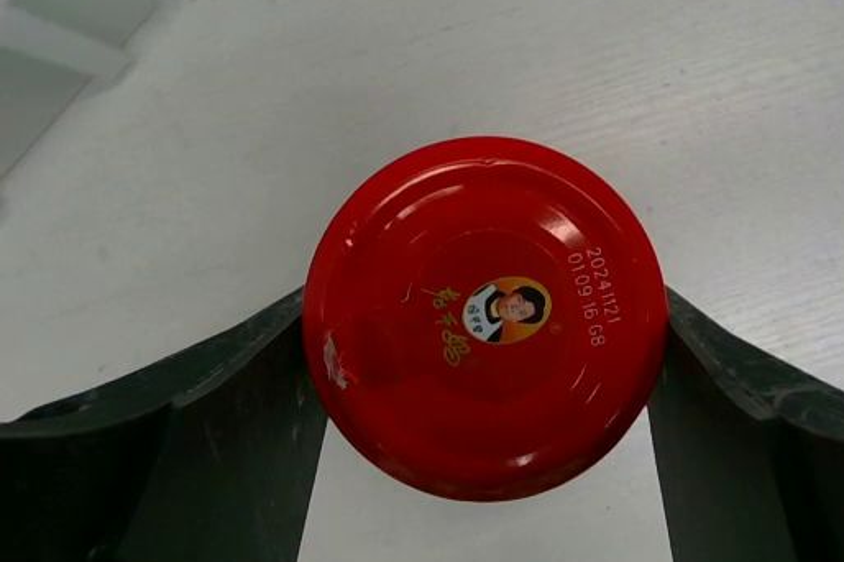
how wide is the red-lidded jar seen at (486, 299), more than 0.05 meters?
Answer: yep
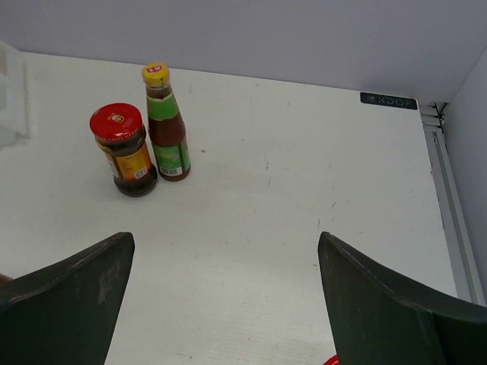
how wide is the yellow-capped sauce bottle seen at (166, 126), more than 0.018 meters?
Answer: yep
